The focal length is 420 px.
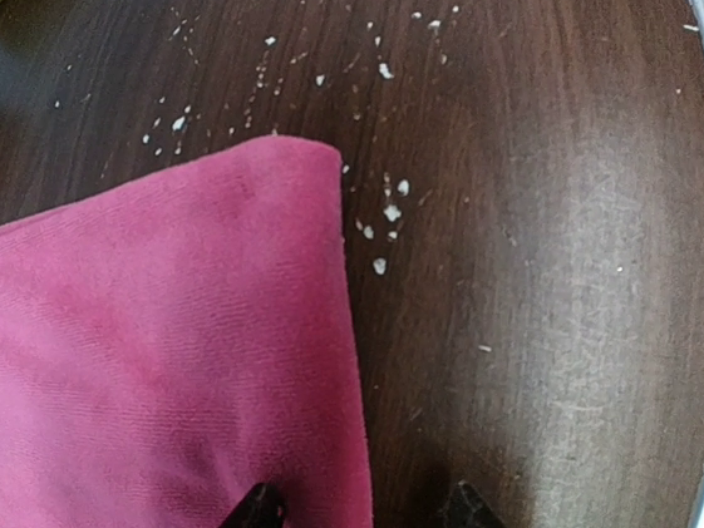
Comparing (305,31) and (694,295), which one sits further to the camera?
(305,31)

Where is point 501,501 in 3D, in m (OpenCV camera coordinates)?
(0.040, 0.064, 0.096)

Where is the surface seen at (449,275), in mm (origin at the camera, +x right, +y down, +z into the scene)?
(26, 3, 110)

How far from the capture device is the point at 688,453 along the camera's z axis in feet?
0.278

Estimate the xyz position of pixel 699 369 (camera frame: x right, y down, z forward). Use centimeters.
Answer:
(9.8, 2.8, 8.8)

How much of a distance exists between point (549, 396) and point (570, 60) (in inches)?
3.98

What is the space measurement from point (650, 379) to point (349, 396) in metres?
0.082

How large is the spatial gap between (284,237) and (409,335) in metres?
0.041

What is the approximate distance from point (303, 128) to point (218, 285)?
0.056 meters

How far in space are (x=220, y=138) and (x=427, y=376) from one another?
10.0 cm

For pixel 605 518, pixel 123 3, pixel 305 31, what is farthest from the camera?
pixel 123 3

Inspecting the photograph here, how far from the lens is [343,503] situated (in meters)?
0.091

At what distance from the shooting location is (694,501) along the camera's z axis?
8.1 centimetres

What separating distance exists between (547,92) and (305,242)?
8.4 centimetres

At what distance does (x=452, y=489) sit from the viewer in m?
0.100

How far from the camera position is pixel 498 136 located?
112 millimetres

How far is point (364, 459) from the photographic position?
0.098 metres

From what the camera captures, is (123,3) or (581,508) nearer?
(581,508)

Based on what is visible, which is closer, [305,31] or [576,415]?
[576,415]

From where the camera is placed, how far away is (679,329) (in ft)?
0.301

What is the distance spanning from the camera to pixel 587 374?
9.7 cm

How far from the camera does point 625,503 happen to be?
87mm

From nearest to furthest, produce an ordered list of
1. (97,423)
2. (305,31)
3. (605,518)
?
(605,518) < (97,423) < (305,31)
